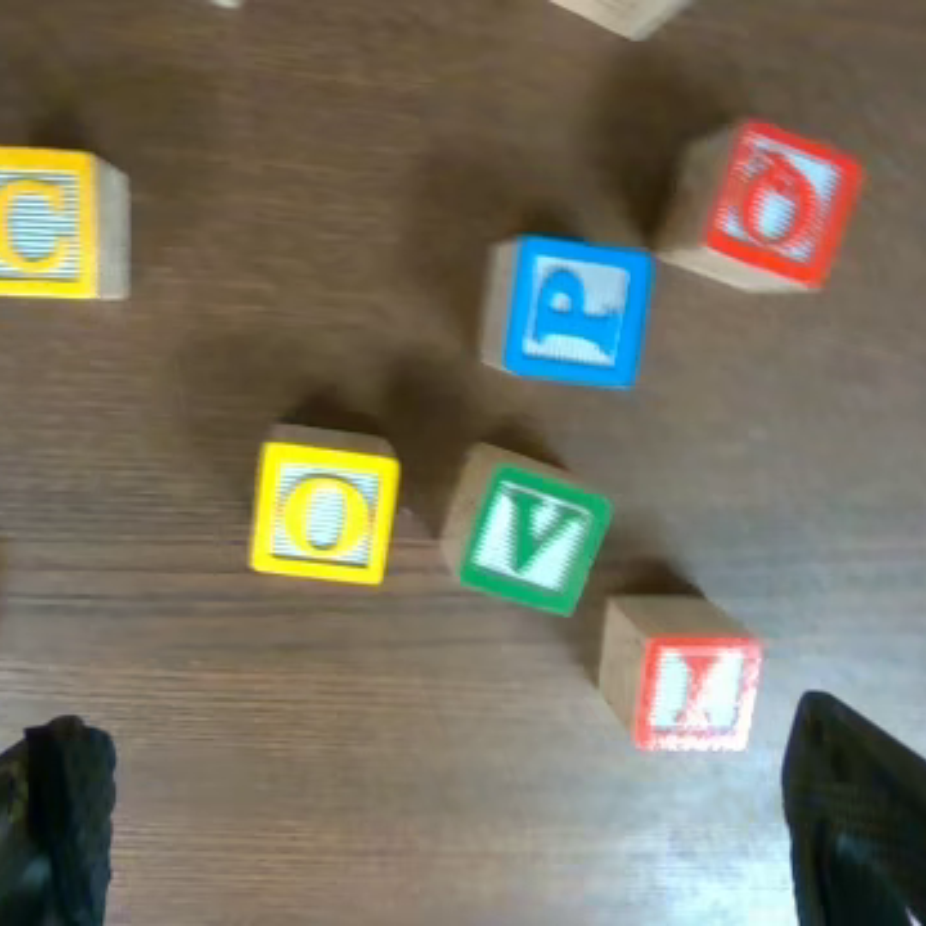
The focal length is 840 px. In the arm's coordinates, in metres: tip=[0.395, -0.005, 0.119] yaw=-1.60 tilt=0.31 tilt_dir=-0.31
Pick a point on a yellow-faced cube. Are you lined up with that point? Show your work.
Yellow-faced cube: at (325, 510)
Where the gripper would land: (377, 544)
Gap right in the image: about -0.011 m
Gap up in the image: about 0.008 m
Image right, in the arm's axes = (cos(yaw), sin(yaw)) = (cos(-1.60), sin(-1.60)) = (-0.029, -1.000)
Image up, in the arm's axes = (-sin(yaw), cos(yaw)) = (1.000, -0.029)
Move = gap right * image right + gap up * image up = -0.011 * (-0.029, -1.000) + 0.008 * (1.000, -0.029) = (0.008, 0.011) m
Target = tip + move = (0.395, -0.005) + (0.008, 0.011) = (0.403, 0.006) m
Length of the move = sqrt(0.008^2 + 0.011^2) = 0.014 m
Lined up (within 0.02 m)? 0.014 < 0.02, so yes
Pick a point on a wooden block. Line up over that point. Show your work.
Wooden block: at (680, 672)
Where the gripper would land: (377, 544)
Gap right in the image: about 0.075 m
Gap up in the image: about -0.034 m
Image right, in the arm's axes = (cos(yaw), sin(yaw)) = (cos(-1.60), sin(-1.60)) = (-0.029, -1.000)
Image up, in the arm's axes = (-sin(yaw), cos(yaw)) = (1.000, -0.029)
Move = gap right * image right + gap up * image up = 0.075 * (-0.029, -1.000) + (-0.034) * (1.000, -0.029) = (-0.036, -0.074) m
Target = tip + move = (0.395, -0.005) + (-0.036, -0.074) = (0.359, -0.079) m
Length of the move = sqrt((-0.036)^2 + (-0.074)^2) = 0.082 m
Lined up to begin with (within 0.02 m)? 0.082 >= 0.02, so no
